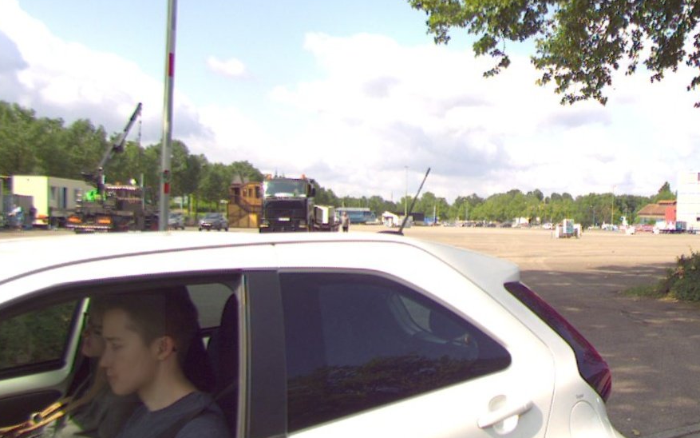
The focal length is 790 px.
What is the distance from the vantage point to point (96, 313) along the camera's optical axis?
2.01m

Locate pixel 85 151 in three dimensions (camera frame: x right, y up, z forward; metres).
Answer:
(-23.56, 5.82, 79.03)

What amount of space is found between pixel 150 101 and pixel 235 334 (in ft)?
15.0

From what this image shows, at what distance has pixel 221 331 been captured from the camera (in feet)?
10.8

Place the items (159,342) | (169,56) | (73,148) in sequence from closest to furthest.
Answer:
(159,342), (169,56), (73,148)

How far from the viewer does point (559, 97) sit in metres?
22.0

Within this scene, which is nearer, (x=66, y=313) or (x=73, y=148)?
(x=66, y=313)

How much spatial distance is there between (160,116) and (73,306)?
5647mm

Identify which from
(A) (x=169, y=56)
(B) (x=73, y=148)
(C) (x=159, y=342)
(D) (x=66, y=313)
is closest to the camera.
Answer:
(D) (x=66, y=313)

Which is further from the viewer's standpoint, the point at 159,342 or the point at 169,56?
the point at 169,56

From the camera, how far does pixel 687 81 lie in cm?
2007

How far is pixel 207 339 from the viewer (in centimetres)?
322

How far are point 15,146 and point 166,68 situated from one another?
2562 inches

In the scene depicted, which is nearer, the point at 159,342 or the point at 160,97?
the point at 159,342

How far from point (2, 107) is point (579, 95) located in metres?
59.8

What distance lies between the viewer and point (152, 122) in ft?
23.9

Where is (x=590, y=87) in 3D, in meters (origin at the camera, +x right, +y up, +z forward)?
(6.39, 3.37, 20.38)

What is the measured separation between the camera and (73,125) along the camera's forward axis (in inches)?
3196

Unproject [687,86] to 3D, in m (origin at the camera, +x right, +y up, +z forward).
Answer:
(9.10, 3.47, 20.26)

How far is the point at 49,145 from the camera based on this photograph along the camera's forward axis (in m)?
69.6

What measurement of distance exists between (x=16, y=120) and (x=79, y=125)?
37.2 feet

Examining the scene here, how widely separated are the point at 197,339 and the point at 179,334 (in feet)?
0.22

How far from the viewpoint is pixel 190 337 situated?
10.5ft
